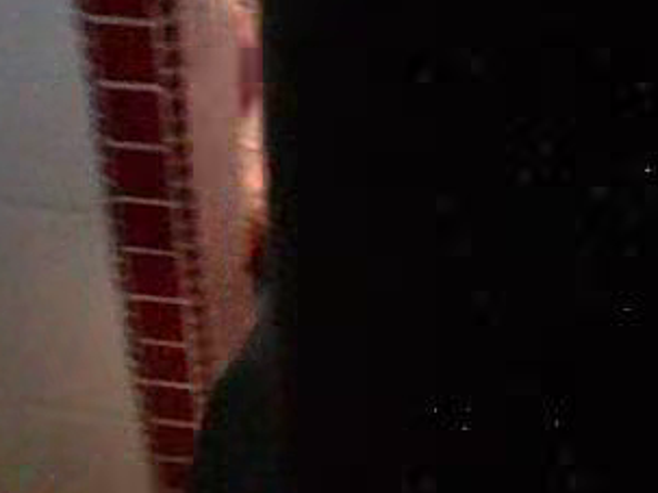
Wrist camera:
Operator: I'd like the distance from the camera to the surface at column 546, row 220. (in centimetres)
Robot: I'd say 6.9cm.
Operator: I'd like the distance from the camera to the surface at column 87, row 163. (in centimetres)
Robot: I'd say 62.0cm.
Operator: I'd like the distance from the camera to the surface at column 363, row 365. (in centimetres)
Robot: I'd say 7.3cm.
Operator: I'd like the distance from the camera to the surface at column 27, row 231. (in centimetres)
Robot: I'd say 67.3cm.
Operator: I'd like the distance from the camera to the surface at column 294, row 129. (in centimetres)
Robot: I'd say 6.9cm.
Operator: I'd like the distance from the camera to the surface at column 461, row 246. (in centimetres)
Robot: I'd say 7.0cm.
